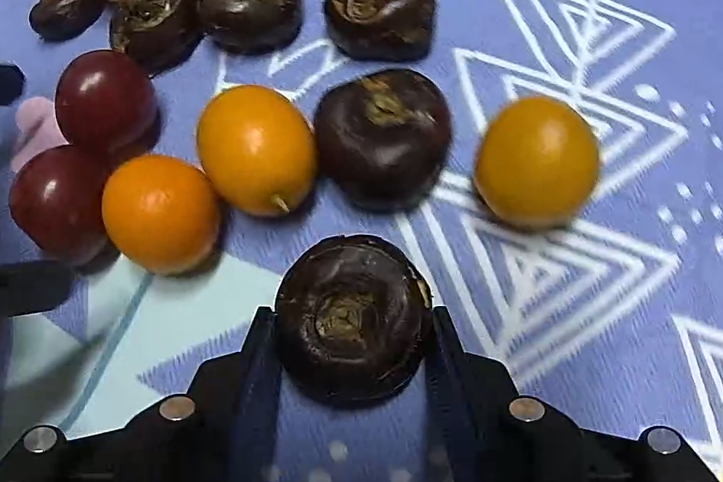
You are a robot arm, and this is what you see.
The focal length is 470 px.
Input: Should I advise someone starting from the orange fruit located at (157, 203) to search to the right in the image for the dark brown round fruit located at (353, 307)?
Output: Yes
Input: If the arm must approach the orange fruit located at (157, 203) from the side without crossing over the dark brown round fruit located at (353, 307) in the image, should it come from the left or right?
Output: Left
